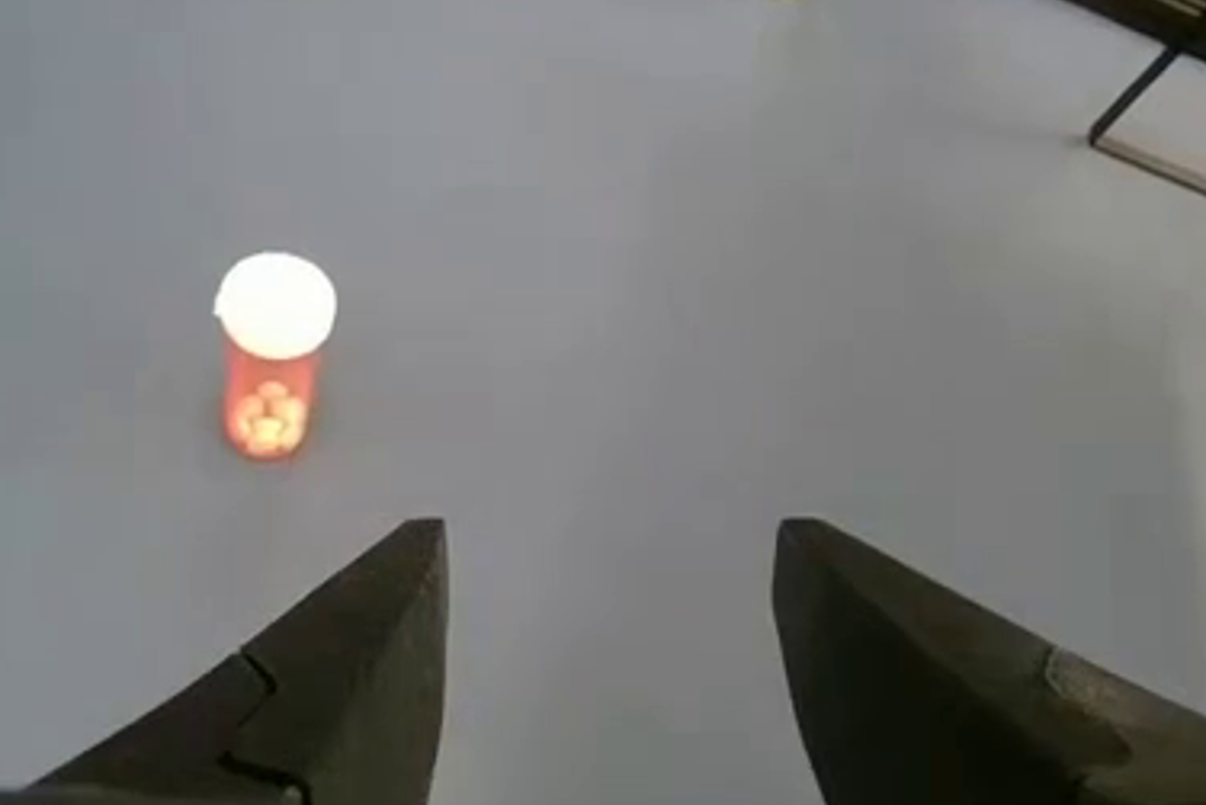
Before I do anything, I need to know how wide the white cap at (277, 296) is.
1.1 inches
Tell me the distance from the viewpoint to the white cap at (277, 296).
9.7 inches
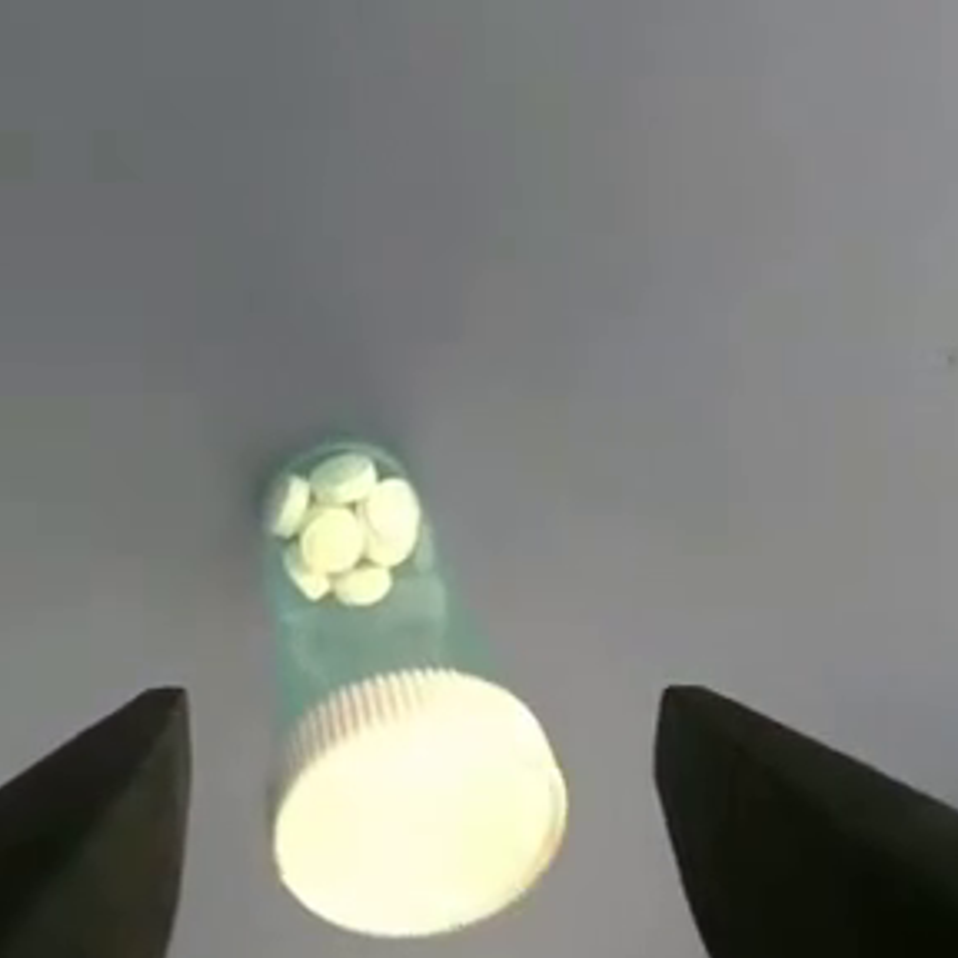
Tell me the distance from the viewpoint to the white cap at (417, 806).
3.7 inches
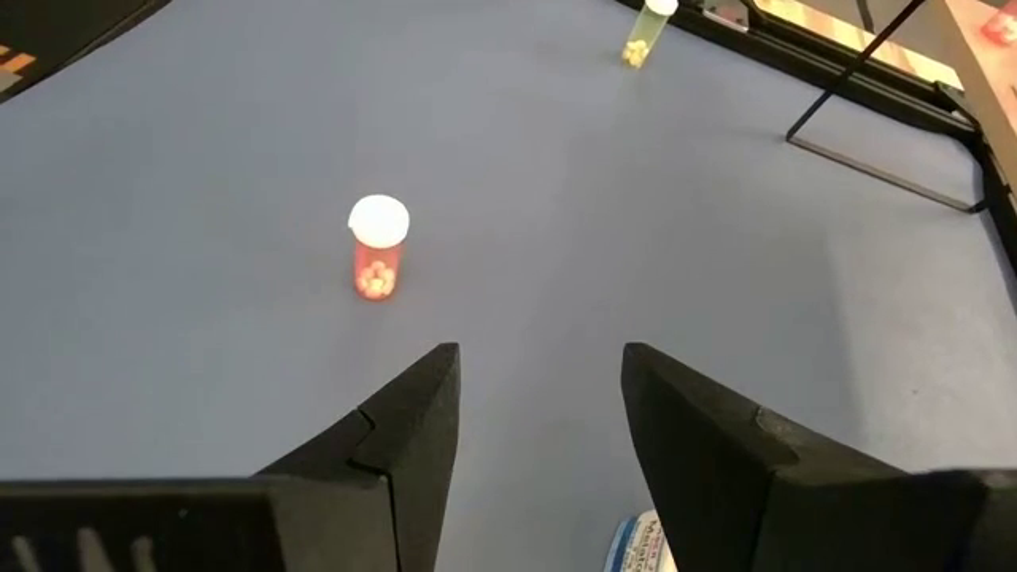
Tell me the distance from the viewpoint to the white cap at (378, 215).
9.6 inches
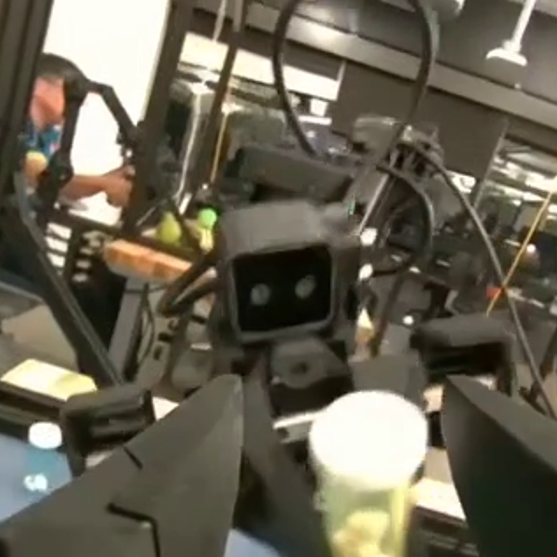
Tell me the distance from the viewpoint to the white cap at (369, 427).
5.6 inches
